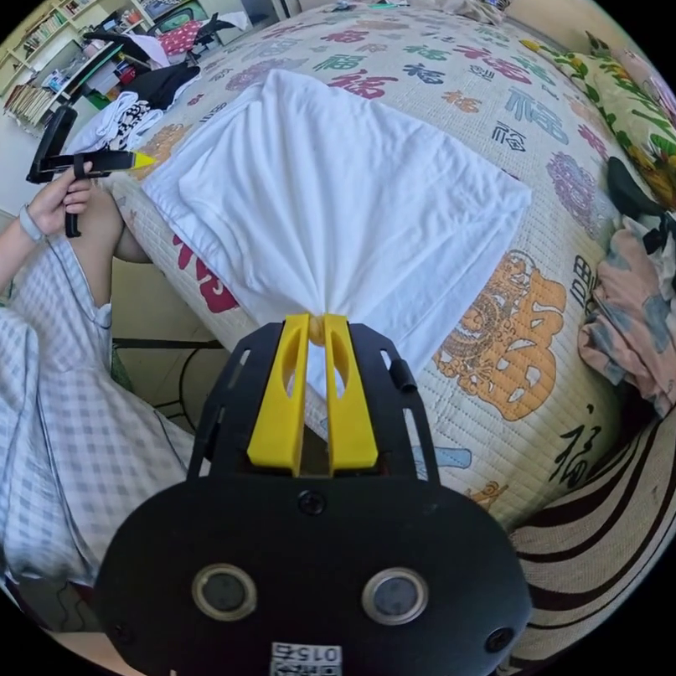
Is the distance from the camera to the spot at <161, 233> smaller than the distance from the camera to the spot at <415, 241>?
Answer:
no
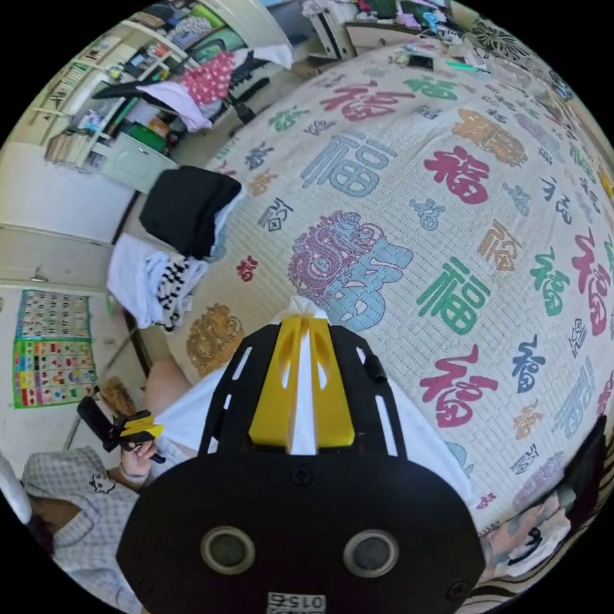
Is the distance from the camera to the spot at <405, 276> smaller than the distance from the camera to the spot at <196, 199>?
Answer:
yes
